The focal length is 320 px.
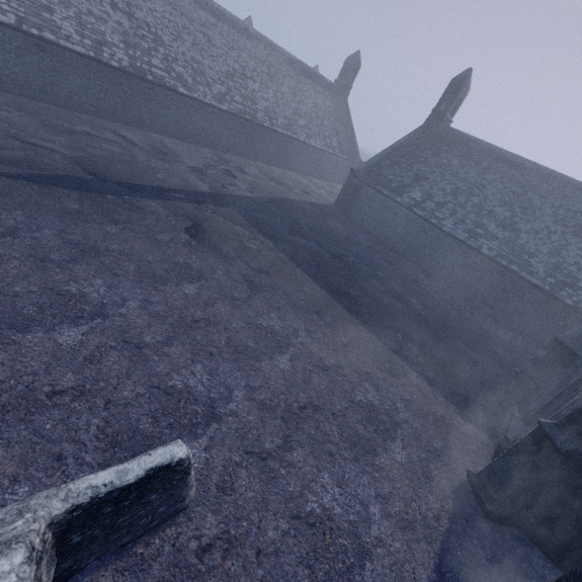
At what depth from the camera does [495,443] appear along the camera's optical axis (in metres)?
9.58

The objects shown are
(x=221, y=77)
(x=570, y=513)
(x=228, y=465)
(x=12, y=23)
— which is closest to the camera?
(x=228, y=465)

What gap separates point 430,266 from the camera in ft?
73.4

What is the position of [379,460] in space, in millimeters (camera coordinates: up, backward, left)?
(-3638, -7184, -1890)

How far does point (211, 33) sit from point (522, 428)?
30290mm

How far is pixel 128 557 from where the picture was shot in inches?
162

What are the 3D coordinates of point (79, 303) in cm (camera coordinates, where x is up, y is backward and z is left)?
(-25, -695, 461)

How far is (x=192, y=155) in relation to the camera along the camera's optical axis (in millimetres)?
20550

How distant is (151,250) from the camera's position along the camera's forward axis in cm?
977

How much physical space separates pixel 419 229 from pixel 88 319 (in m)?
21.2

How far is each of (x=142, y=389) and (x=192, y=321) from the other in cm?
234

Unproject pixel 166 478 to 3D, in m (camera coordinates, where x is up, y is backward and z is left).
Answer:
(-2.13, -3.75, 1.43)

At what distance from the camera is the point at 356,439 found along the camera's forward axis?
7.36m

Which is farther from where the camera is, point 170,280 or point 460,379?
point 460,379

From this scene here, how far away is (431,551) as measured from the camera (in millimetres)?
6045

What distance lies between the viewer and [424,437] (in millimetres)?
8423

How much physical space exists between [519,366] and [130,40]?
2732cm

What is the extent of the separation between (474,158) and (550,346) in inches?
672

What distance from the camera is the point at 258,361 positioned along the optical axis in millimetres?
7959

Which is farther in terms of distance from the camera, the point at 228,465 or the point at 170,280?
the point at 170,280

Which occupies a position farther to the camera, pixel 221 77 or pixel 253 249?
pixel 221 77

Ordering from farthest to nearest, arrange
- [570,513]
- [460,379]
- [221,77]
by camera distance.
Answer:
[221,77], [460,379], [570,513]

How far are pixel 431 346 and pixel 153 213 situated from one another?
466 inches
